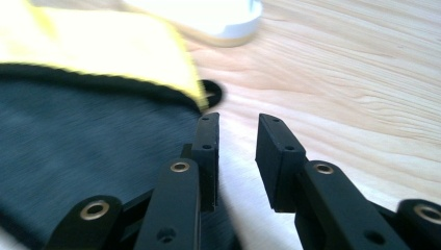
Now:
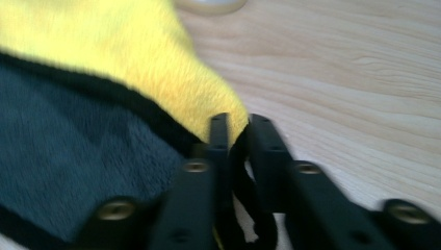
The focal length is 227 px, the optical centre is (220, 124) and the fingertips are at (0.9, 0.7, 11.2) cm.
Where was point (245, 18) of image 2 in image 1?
[255, 51]
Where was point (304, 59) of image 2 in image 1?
[309, 96]
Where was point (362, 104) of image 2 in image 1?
[363, 143]
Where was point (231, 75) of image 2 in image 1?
[239, 108]
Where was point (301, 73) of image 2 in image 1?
[306, 109]
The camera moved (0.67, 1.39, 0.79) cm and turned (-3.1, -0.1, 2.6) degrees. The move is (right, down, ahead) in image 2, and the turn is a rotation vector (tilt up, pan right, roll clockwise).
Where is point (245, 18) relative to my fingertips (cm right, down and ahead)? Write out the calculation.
Match in image 1: (255, 51)
Lens distortion: small
With the camera's turn undone = (255, 51) rotated by (3.1, 0.1, -2.6) degrees = (252, 36)
Parallax in y = 36 - 18 = 18 px
Pixels from centre = 36 - 124 = -88 px
Depth = (focal length * move down - pixels from centre * move ahead) / parallax = (227 * 1.39 - (-88) * 0.79) / 18 = (315.53 - (-69.52)) / 18 = 385.05 / 18 = 21.4 cm
Right of the camera ~ 2.5 cm
Down from the camera ~ -10.1 cm
From the fingertips = (right, down, depth) - fingertips = (2.5, -10.1, 21.4) - (0.9, 0.7, 11.2) = (1.6, -10.8, 10.2) cm
Between the fingers? no
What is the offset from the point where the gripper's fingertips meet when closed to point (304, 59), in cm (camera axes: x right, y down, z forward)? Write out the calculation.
Match in image 1: (309, 96)
Lens distortion: small
With the camera's turn undone = (309, 96) rotated by (3.1, 0.1, -2.6) degrees = (309, 79)
Parallax in y = 79 - 59 = 20 px
Pixels from centre = 79 - 124 = -45 px
Depth = (focal length * move down - pixels from centre * move ahead) / parallax = (227 * 1.39 - (-45) * 0.79) / 20 = (315.53 - (-35.55)) / 20 = 351.08 / 20 = 17.6 cm
Right of the camera = (x - centre x) * depth / focal length = (304 - 220) * 17.6 / 227 = 6.5 cm
Down from the camera = (y - centre y) * depth / focal length = (59 - 124) * 17.6 / 227 = -5.0 cm
From the fingertips = (right, down, depth) - fingertips = (6.5, -5.0, 17.6) - (0.9, 0.7, 11.2) = (5.6, -5.7, 6.4) cm
Between the fingers? no
